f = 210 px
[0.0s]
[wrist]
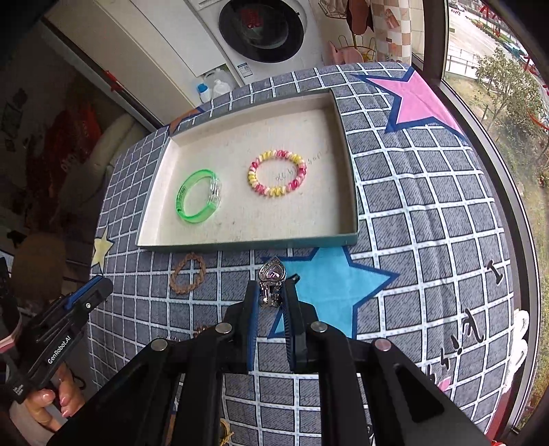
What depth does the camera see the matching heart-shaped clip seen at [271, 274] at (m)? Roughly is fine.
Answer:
0.13 m.
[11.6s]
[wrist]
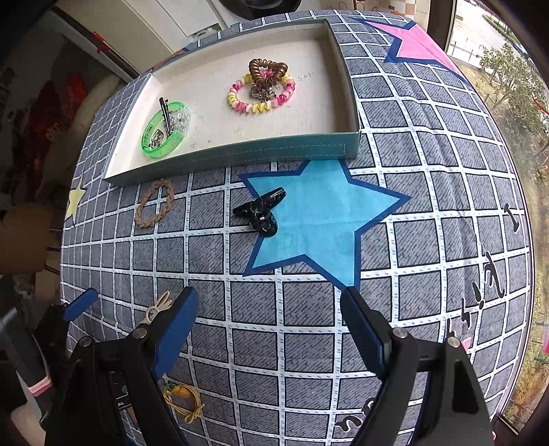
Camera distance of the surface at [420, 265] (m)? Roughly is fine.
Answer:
0.12 m.
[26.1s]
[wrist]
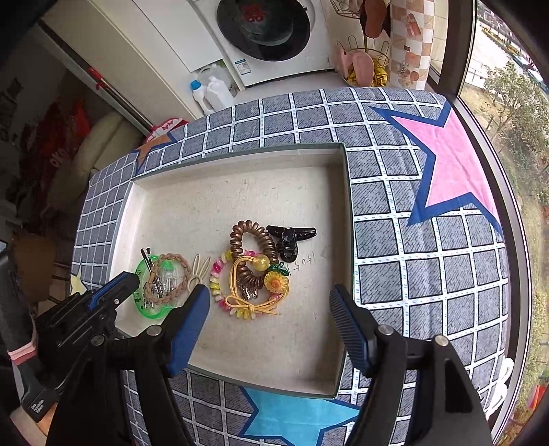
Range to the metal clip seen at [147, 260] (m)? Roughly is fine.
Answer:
0.21 m.
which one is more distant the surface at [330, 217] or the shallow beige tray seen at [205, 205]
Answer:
The shallow beige tray seen at [205, 205].
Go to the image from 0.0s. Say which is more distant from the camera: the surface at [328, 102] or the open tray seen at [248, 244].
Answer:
The surface at [328, 102].
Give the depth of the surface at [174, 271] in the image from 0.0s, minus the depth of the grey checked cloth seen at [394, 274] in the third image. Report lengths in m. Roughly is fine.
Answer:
0.11 m.
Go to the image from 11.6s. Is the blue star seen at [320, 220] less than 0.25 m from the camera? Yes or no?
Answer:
Yes.
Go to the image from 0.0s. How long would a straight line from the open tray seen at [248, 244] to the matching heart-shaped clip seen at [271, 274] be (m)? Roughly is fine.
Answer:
0.08 m.
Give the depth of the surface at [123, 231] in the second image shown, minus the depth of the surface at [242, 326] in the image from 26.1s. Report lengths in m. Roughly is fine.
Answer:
0.04 m.
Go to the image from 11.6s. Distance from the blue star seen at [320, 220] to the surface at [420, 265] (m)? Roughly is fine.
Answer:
0.09 m.
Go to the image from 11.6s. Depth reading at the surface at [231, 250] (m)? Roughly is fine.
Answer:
0.17 m.
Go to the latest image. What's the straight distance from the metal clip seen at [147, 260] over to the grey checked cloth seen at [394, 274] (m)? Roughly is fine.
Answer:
0.25 m.
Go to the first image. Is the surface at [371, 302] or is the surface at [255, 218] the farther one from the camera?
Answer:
The surface at [255, 218].
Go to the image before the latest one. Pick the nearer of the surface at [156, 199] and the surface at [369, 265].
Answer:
The surface at [369, 265].
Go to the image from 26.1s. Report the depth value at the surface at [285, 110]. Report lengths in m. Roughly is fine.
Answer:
0.24 m.
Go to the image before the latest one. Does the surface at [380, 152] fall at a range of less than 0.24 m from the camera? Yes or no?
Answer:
Yes.
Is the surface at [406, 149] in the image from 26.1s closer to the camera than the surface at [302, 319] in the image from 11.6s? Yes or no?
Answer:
No.
